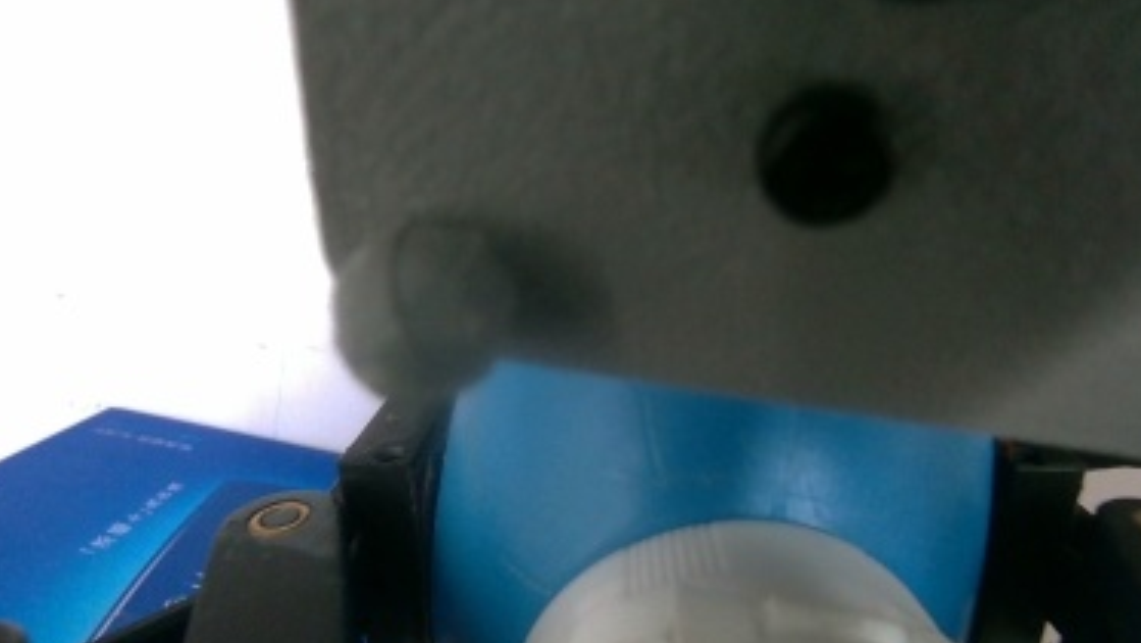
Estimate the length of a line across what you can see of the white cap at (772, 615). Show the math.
True span ≈ 3.4 cm
Endpoints: (542, 615), (925, 615)
Span in pixels = 925 - 542 = 383 px
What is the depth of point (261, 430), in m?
0.355
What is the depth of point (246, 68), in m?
0.303
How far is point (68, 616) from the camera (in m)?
0.216
